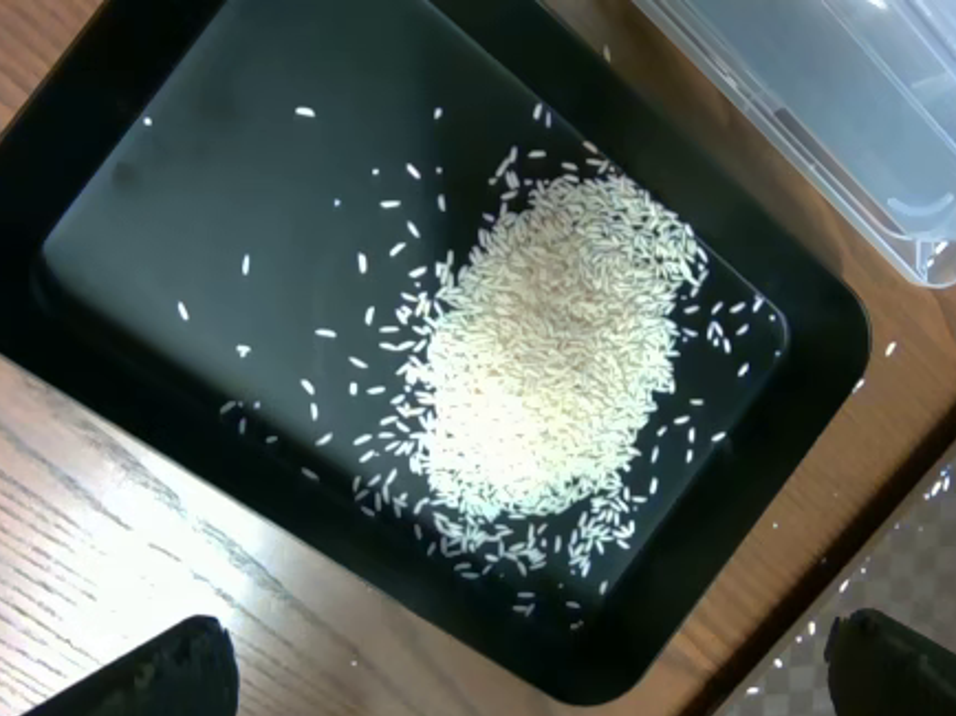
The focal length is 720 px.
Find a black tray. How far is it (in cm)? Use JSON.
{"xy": [157, 172], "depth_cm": 24.4}
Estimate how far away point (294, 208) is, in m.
0.26
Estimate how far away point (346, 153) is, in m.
0.26
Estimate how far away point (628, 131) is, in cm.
26.0
